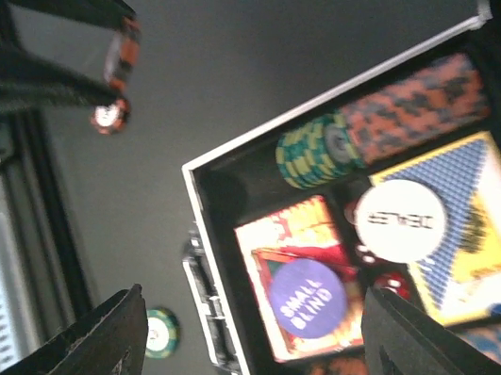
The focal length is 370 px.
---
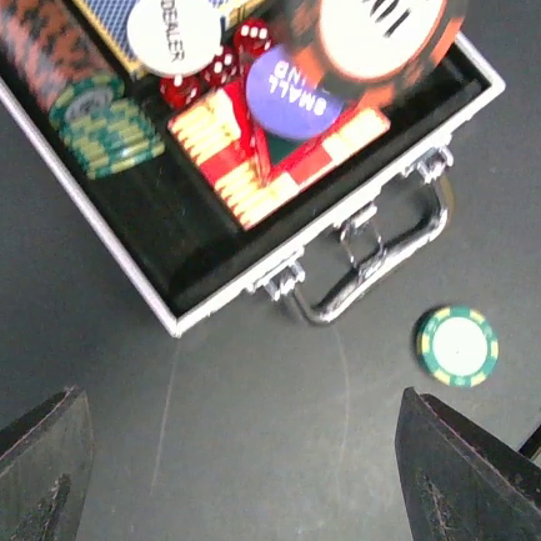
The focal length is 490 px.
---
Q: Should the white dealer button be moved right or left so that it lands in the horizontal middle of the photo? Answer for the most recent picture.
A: right
